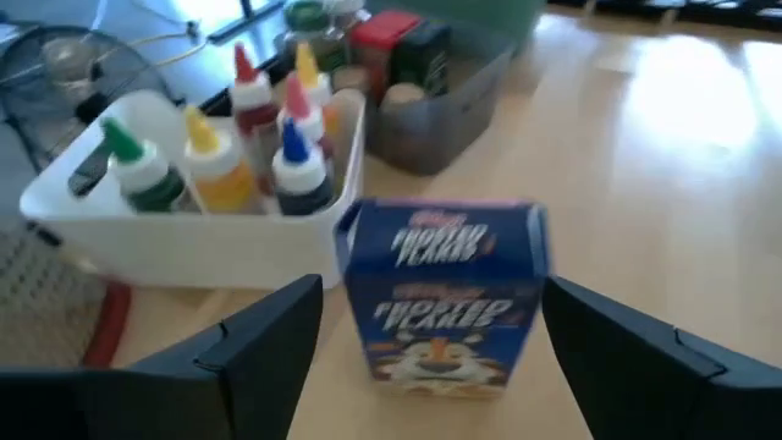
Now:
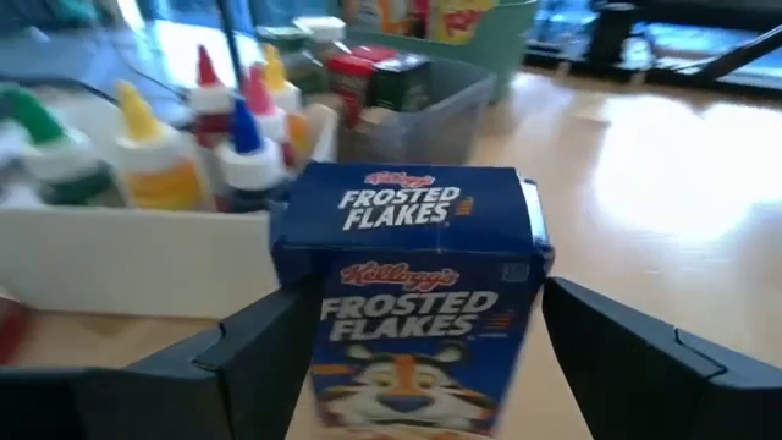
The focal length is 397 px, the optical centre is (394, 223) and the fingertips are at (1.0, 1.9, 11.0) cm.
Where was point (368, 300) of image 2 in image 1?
[413, 304]
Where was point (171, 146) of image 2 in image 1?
[230, 155]
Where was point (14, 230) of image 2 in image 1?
[115, 232]
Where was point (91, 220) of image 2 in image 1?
[174, 226]
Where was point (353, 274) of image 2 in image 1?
[403, 288]
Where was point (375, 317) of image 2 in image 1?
[418, 314]
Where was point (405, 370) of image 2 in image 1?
[439, 347]
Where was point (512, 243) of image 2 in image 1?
[521, 274]
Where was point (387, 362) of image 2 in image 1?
[426, 342]
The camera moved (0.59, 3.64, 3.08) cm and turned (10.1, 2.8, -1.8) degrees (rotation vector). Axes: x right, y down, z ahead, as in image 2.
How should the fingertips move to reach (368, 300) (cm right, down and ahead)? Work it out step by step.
Same point in image 1: (413, 304)
Lens distortion: small
Corrected for the turn = (413, 304) rotated by (-10.1, -2.8, 1.8) degrees = (390, 381)
Disparity in y = 381 − 300 = 81 px
Pixels from centre = 381 − 223 = 158 px
Depth = (focal length × move down − pixels from centre × move ahead) / disparity = (397 × 3.64 − 158 × 3.08) / 81 = (1445.08 − 486.64) / 81 = 958.44 / 81 = 11.8 cm
Right of the camera = (x − centre x) × depth / focal length = (368 − 394) × 11.8 / 397 = -0.8 cm
Down from the camera = (y − centre y) × depth / focal length = (300 − 223) × 11.8 / 397 = 2.3 cm
Offset = (right, down, depth) − fingertips = (-0.8, 2.3, 11.8) − (1.0, 1.9, 11.0) = (-1.8, 0.4, 0.8) cm
Would the fingertips close on that exact spot? maybe
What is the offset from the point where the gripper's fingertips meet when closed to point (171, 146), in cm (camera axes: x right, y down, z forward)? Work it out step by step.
Same point in image 1: (230, 155)
Lens distortion: small
Corrected for the turn = (230, 155) rotated by (-10.1, -2.8, 1.8) degrees = (211, 220)
Disparity in y = 220 − 146 = 74 px
Pixels from centre = 220 − 223 = -3 px
Depth = (focal length × move down − pixels from centre × move ahead) / disparity = (397 × 3.64 − (-3) × 3.08) / 74 = (1445.08 − (-9.24)) / 74 = 1454.32 / 74 = 19.7 cm
Right of the camera ≈ -11.2 cm
Down from the camera ≈ -3.9 cm
Offset = (right, down, depth) − fingertips = (-11.2, -3.9, 19.7) − (1.0, 1.9, 11.0) = (-12.2, -5.8, 8.7) cm
Would the fingertips close on that exact spot? no
